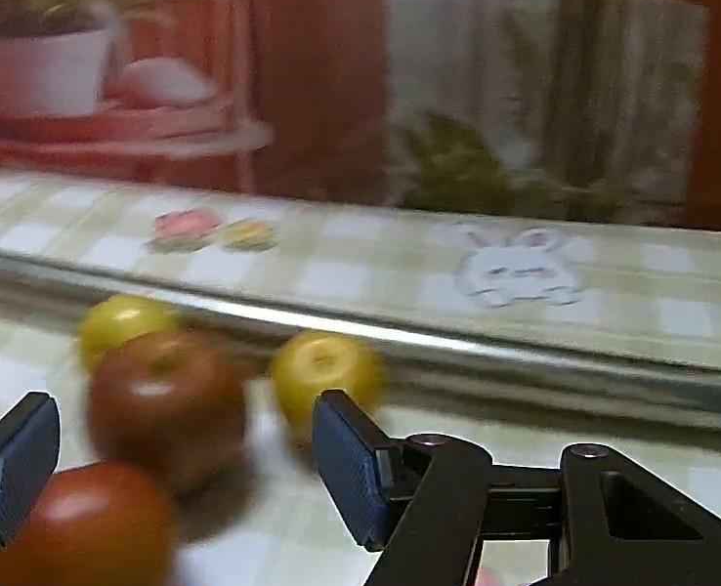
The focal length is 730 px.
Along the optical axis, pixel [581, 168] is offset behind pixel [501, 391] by 13 inches.
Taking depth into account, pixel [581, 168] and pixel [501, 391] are 15 inches apart.
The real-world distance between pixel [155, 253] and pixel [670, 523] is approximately 15 inches.
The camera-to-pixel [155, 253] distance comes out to 17 inches.
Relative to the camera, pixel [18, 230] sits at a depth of 17 inches.
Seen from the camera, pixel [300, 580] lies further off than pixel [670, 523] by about 7 inches.
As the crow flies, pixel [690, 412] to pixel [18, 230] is 16 inches.
